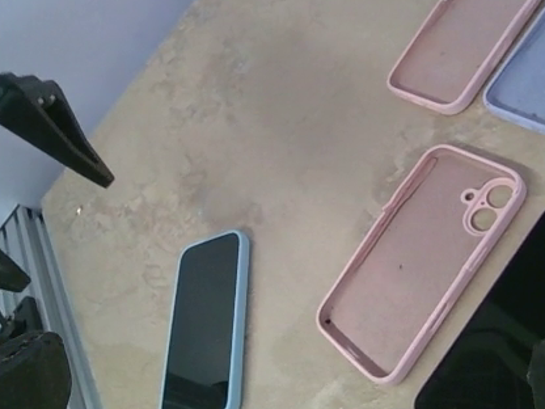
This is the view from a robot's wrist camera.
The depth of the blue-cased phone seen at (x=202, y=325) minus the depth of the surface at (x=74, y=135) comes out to 0.080 m.
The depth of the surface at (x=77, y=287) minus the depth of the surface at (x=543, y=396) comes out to 0.494 m.
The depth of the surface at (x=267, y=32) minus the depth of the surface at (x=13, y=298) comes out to -0.109 m.
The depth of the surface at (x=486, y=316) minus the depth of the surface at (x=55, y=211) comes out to -0.434 m.
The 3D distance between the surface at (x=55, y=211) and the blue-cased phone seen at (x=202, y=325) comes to 0.394 m.
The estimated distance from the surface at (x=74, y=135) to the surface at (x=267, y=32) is 0.297 m.
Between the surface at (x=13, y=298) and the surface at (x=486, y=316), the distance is 0.598 m.
